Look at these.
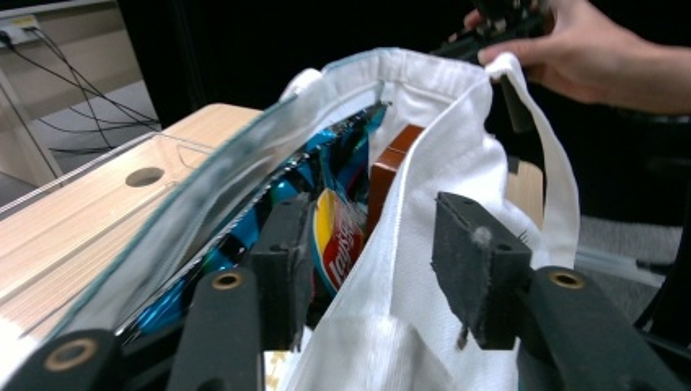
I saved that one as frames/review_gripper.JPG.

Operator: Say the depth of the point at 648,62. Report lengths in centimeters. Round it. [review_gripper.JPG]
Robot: 27
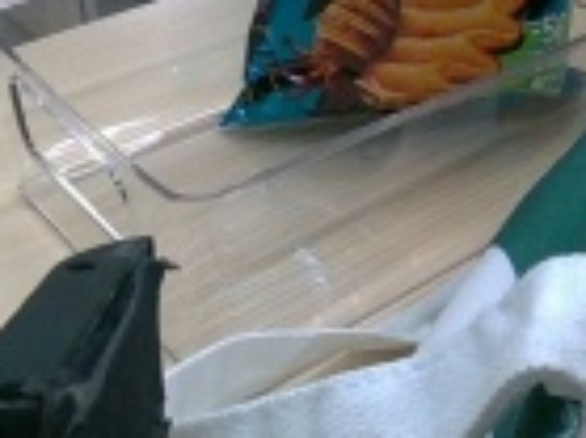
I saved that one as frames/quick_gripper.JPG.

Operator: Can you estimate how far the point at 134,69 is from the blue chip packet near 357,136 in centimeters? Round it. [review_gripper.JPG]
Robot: 178
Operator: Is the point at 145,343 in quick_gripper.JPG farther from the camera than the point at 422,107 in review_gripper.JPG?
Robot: no
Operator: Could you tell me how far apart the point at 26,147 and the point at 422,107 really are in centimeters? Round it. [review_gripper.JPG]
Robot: 169
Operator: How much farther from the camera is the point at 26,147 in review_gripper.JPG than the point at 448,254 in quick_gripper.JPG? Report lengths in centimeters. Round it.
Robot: 102
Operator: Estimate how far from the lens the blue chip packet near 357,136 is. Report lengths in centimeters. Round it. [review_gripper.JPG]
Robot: 21
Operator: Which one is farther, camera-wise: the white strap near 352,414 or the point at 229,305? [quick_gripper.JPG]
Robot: point at 229,305
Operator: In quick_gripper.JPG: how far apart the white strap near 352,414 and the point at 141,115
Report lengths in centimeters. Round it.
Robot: 32
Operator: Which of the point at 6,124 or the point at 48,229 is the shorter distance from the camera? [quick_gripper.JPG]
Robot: point at 48,229
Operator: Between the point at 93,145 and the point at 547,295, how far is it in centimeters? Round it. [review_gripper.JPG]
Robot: 217
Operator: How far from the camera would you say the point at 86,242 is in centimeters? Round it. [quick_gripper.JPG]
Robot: 35
